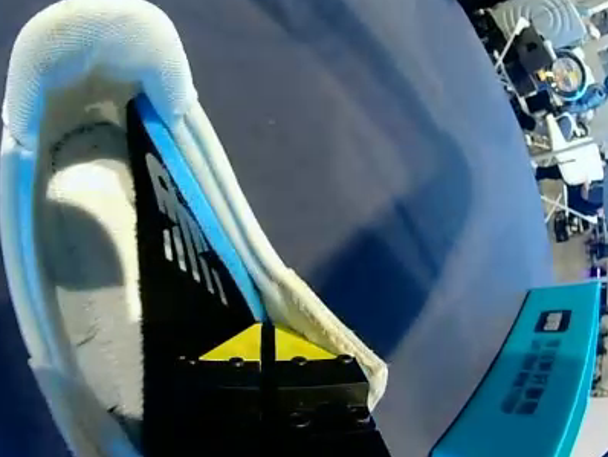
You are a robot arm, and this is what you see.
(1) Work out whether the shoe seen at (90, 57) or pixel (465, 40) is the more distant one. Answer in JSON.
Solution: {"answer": "pixel (465, 40)"}
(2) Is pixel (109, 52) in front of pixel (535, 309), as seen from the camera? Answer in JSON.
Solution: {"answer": true}
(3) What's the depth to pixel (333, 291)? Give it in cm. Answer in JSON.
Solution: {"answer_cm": 22.1}
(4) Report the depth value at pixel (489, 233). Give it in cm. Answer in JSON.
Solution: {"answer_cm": 38.2}
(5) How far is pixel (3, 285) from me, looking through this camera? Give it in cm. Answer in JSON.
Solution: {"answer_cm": 10.8}
